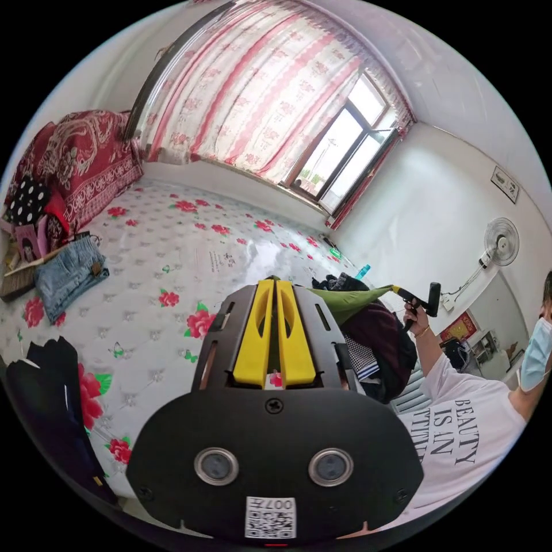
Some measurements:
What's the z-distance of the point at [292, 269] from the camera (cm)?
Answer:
The depth of the point at [292, 269] is 128.5 cm.
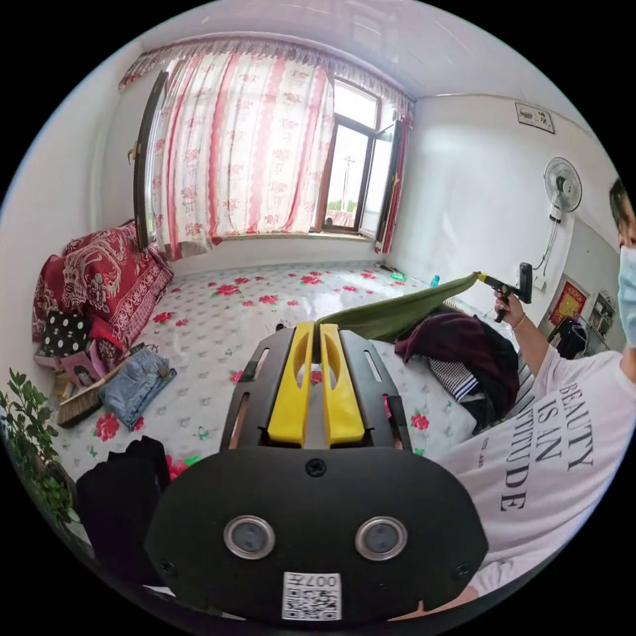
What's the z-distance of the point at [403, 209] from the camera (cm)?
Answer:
The depth of the point at [403, 209] is 216.0 cm.
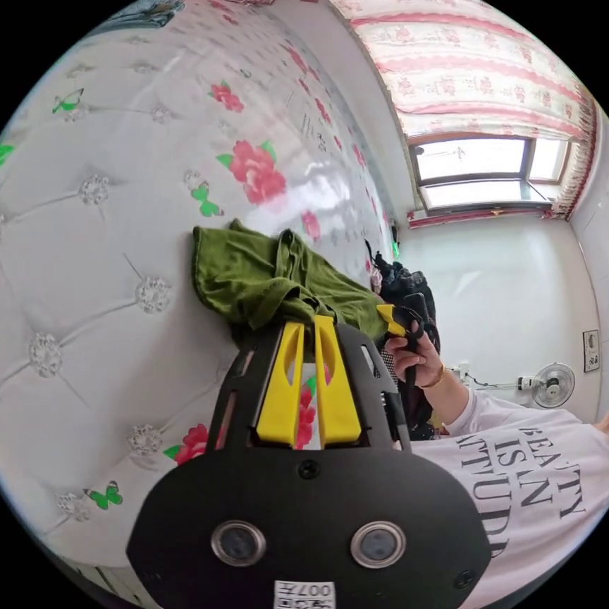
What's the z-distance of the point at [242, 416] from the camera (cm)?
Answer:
The depth of the point at [242, 416] is 6.3 cm.
